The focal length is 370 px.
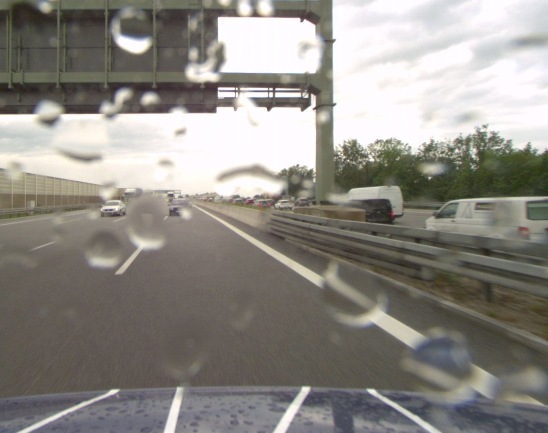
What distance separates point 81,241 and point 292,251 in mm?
8295

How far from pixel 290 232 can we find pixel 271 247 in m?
0.75

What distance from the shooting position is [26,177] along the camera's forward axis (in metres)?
44.2

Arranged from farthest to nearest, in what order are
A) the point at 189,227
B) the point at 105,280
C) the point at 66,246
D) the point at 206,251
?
the point at 189,227, the point at 66,246, the point at 206,251, the point at 105,280

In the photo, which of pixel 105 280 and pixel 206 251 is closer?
pixel 105 280

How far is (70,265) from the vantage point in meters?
8.44

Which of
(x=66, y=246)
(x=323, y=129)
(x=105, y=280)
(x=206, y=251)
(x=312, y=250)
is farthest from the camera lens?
(x=323, y=129)

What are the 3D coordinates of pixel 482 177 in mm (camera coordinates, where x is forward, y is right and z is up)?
(83650, 37888, 7676)

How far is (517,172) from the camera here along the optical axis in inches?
3204

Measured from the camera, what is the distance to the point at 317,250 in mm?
10111

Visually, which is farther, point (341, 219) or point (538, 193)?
point (538, 193)

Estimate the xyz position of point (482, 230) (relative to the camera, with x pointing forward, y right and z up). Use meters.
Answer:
(14.13, 6.35, -0.40)

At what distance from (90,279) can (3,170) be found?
42649 millimetres

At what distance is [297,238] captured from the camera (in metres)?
11.5

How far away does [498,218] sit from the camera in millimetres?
13585

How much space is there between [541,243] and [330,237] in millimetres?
6682

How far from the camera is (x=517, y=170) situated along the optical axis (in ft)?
262

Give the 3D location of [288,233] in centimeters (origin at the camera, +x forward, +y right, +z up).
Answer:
(1243, 28, -54)

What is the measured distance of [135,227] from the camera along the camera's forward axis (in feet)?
63.6

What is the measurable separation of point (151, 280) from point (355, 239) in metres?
4.21

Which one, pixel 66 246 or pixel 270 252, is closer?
pixel 270 252

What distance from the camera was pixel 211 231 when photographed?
17375 mm

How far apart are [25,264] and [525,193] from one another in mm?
84525
